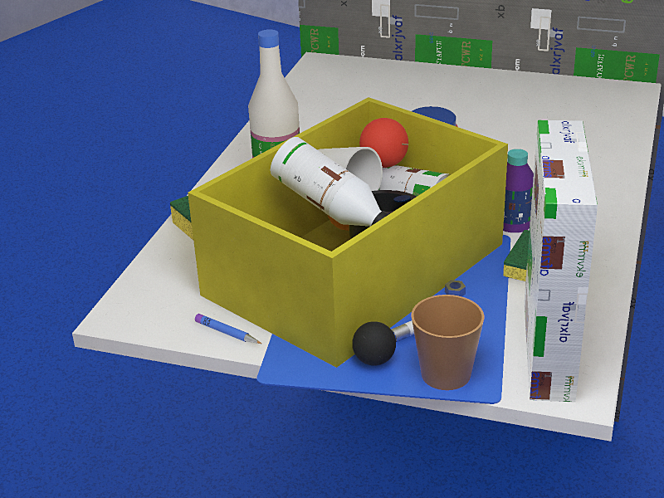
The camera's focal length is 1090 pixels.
estimated depth of the nut at 455,288 = 5.1 feet
closer one (the cup at 446,353, pixel 466,60) = the cup at 446,353
camera proximity pixel 133,300 vs pixel 207,485 = pixel 133,300
the ball at 373,343 → the cup at 446,353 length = 0.3 feet
